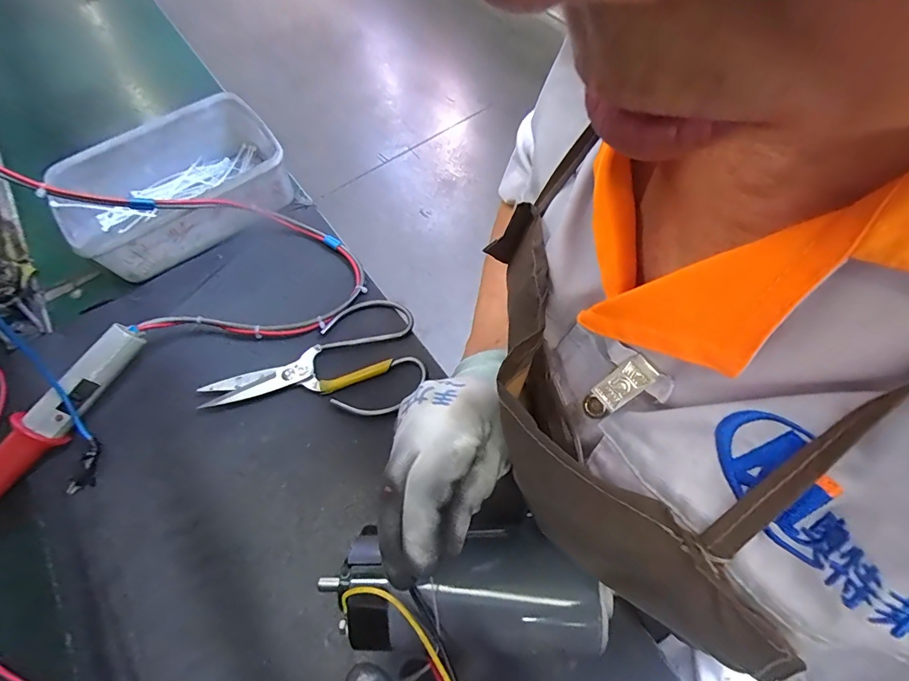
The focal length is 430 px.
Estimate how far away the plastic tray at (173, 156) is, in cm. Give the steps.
Opposite edges: (54, 219), (261, 120)
Actual size ~ 25.4 cm
Size in the image = sqrt((261 - 54)**2 + (219 - 120)**2) = 229 px
Depth = focal length * actual size / size in the image = 430 * 25.4 / 229 = 47.7 cm
